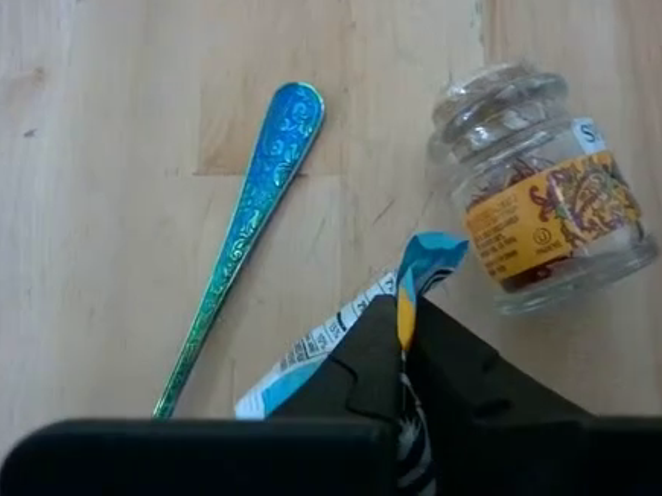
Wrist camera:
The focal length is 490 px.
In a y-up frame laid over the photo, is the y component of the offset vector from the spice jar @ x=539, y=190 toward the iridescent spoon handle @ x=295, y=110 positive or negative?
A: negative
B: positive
B: positive
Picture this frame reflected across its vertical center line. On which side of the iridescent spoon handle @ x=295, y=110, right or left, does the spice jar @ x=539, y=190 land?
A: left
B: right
A: left
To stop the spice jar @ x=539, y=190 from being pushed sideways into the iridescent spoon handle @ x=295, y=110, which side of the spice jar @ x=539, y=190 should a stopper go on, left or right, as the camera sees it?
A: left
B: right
A: left
